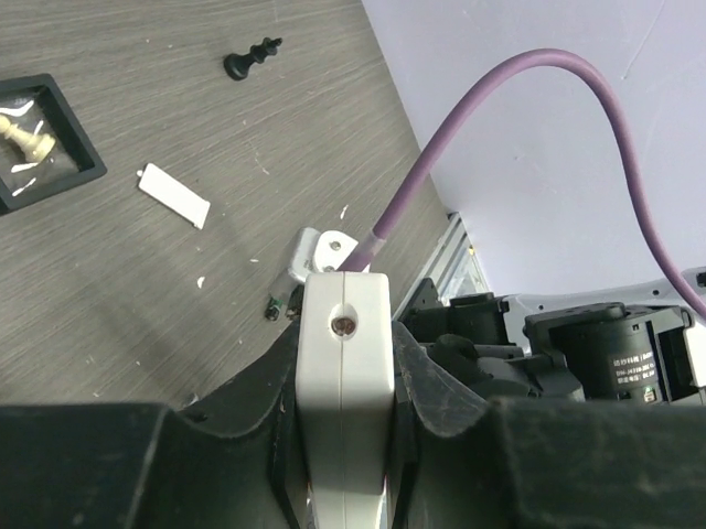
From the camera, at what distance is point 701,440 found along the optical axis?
33 millimetres

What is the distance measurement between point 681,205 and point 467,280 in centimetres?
34.4

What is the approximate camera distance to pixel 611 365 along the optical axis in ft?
0.847

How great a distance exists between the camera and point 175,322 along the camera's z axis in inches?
14.31

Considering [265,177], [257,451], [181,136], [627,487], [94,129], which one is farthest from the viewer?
[265,177]

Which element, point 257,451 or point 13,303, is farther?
point 13,303

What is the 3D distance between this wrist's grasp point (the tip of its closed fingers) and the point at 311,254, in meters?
0.099

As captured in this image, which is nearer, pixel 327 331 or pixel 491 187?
pixel 327 331

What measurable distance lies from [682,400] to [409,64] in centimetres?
64.3

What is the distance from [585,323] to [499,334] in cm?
27.6

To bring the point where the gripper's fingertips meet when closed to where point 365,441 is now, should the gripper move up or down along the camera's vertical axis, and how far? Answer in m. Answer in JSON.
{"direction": "down", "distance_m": 0.018}

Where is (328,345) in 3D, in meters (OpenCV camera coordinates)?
(-0.005, 0.017, 0.099)

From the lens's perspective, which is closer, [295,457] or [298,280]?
[295,457]

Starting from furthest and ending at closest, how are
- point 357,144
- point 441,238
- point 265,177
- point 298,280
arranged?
point 441,238, point 357,144, point 265,177, point 298,280

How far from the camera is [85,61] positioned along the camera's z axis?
342mm

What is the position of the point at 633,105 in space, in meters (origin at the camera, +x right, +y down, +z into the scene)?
(0.401, -0.228, 0.674)

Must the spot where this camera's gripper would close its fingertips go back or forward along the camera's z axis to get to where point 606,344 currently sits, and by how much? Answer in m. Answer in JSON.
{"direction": "forward", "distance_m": 0.110}

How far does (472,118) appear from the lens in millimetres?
770

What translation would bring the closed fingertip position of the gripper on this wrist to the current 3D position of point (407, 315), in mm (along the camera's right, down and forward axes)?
(76, 51, 495)

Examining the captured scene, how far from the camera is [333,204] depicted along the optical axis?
564 millimetres

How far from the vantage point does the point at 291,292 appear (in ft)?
0.783

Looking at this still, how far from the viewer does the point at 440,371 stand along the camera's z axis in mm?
94

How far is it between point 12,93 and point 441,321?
47.9cm

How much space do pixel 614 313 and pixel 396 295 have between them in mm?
390

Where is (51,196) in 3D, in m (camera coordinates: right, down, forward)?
(-0.190, -0.043, 0.297)

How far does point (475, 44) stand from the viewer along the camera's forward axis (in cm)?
71.4

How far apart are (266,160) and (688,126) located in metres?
0.594
